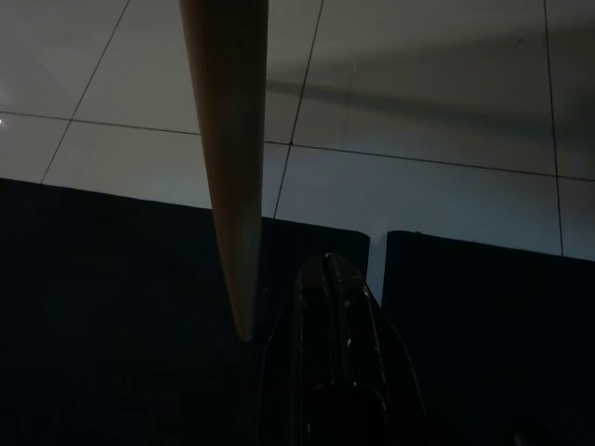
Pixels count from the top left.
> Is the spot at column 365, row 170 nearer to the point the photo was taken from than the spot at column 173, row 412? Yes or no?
no
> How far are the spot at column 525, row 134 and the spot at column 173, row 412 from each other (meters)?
approximately 0.938 m
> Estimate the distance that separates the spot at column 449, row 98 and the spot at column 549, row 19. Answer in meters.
approximately 0.355 m
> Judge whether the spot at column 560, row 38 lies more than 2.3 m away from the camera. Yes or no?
no
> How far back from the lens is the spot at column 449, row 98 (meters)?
approximately 0.894 m
